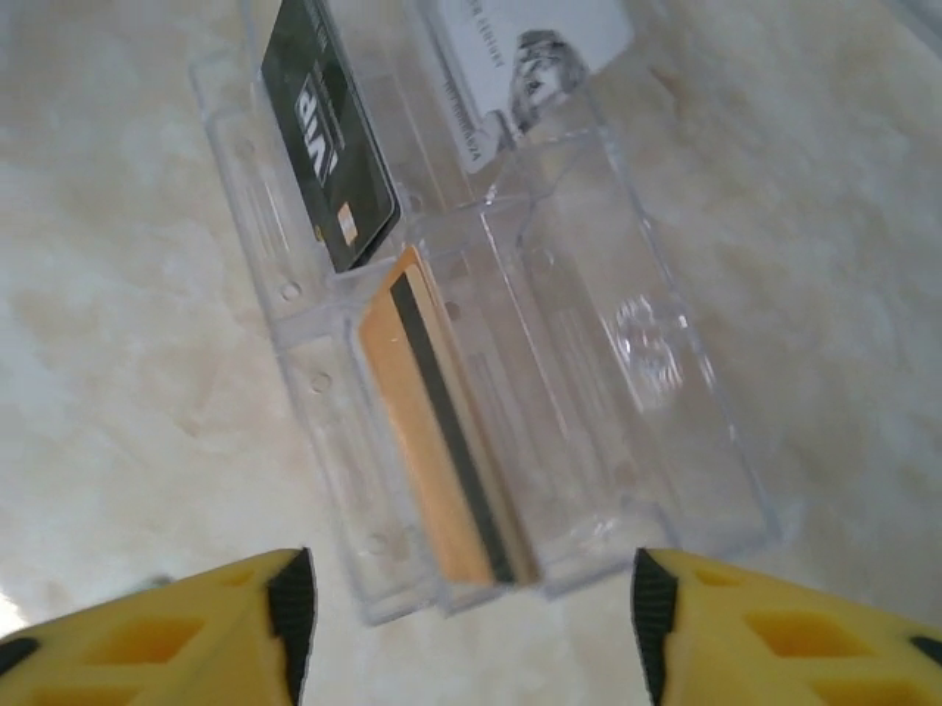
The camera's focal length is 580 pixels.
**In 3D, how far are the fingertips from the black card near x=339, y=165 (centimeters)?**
It's 12.7 cm.

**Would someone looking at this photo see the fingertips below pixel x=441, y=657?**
No.

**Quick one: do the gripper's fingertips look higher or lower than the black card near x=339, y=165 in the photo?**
The gripper's fingertips are lower in the photo.

